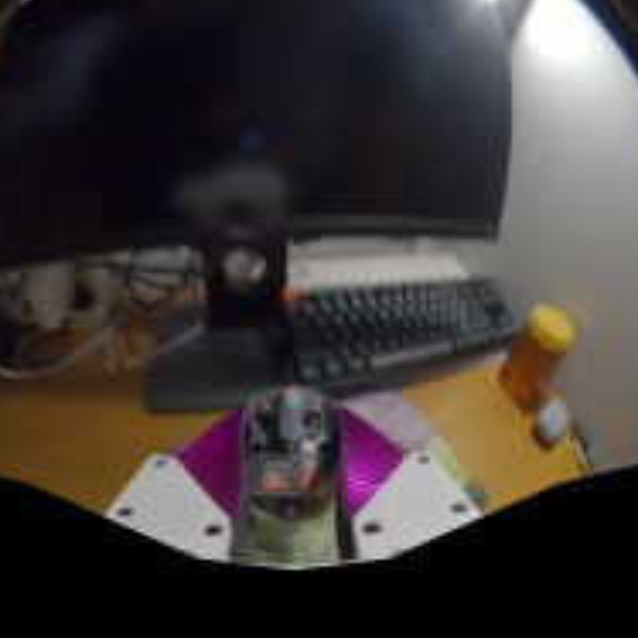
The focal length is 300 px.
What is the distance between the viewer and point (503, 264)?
41.7 centimetres

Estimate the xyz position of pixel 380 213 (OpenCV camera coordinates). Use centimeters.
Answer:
(5.3, -8.8, 23.6)

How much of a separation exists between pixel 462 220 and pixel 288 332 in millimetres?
221

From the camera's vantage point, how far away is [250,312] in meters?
0.38

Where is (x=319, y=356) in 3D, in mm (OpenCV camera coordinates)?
(0, 39, 306)

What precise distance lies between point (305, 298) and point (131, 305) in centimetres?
29.3

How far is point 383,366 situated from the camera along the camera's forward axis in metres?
0.31

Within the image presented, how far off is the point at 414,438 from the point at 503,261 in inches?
12.65

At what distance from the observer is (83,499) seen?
172mm

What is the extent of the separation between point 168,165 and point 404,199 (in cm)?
19.0

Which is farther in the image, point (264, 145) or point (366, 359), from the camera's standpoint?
point (366, 359)

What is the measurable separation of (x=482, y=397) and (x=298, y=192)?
33.7cm

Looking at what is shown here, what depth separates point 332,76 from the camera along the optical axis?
0.531 ft

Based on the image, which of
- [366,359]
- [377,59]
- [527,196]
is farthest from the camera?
[527,196]

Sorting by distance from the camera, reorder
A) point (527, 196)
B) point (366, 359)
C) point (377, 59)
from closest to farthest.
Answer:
point (377, 59) → point (366, 359) → point (527, 196)

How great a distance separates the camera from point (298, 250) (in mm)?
505

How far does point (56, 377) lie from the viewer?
276 mm

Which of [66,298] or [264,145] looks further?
[66,298]

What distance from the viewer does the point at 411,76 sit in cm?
17.2

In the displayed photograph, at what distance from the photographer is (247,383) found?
321mm

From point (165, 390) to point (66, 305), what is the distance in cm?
23.9

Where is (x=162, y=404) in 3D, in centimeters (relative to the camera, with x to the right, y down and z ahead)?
(-16.5, 9.4, 27.9)

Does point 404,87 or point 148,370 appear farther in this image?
point 148,370
